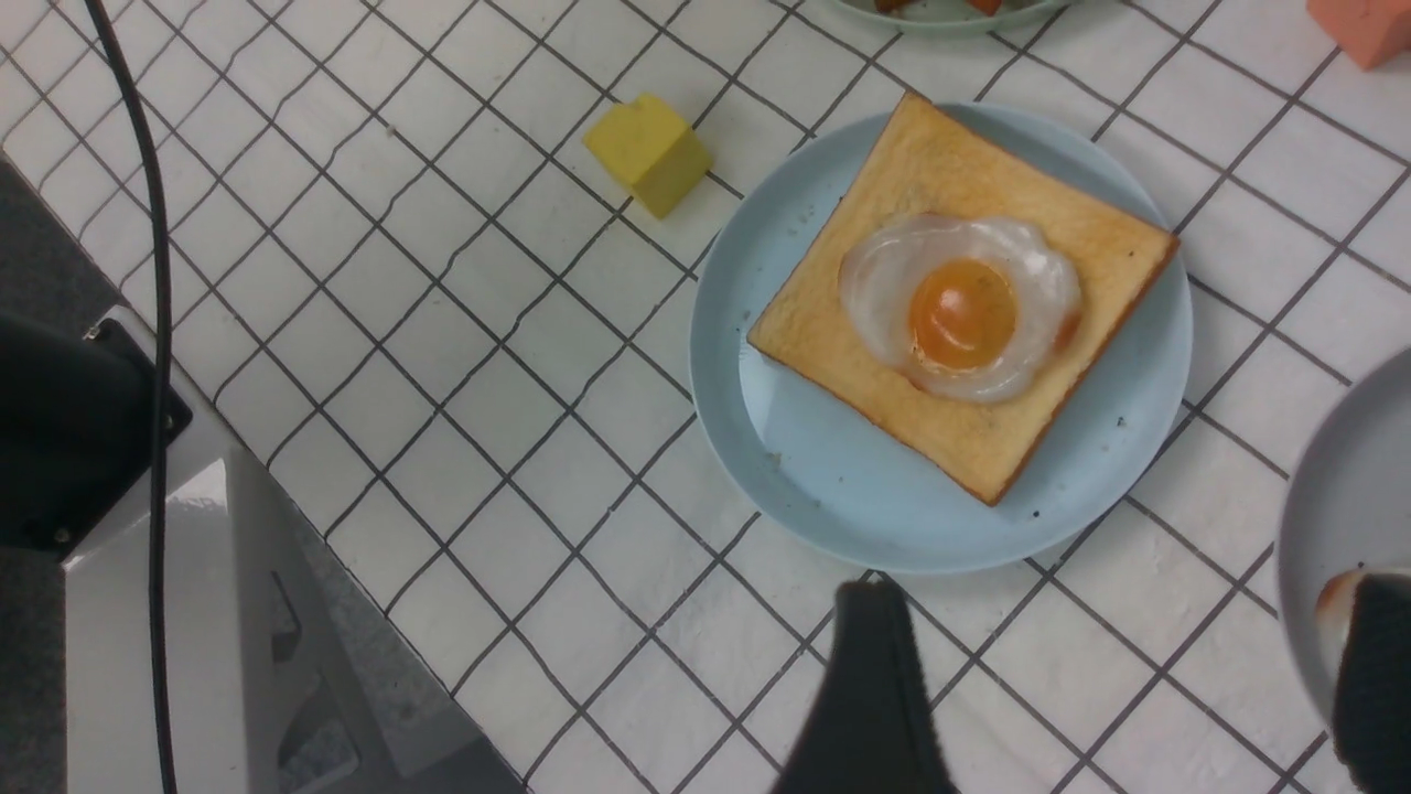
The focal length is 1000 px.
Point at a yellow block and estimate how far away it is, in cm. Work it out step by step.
Position in the image: (648, 152)
Endpoints: (609, 111), (690, 191)
Size in the image = sqrt((690 - 609)^2 + (191 - 111)^2) = 114 px
True size: about 4.8 cm
Depth = focal length * true size / size in the image = 1000 * 4.8 / 114 = 42.1 cm
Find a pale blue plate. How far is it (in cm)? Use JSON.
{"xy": [837, 495], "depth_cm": 39.2}
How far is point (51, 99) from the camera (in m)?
0.59
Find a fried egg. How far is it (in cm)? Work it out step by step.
Position in the image: (961, 309)
Endpoints: (844, 304), (1080, 313)
Size in the image = sqrt((1080 - 844)^2 + (313 - 304)^2) = 236 px
True size: about 8.6 cm
Depth = focal length * true size / size in the image = 1000 * 8.6 / 236 = 36.4 cm
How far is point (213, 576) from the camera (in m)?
0.48
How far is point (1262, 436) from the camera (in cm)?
35.3
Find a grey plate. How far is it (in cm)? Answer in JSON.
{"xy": [1355, 462], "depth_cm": 34.0}
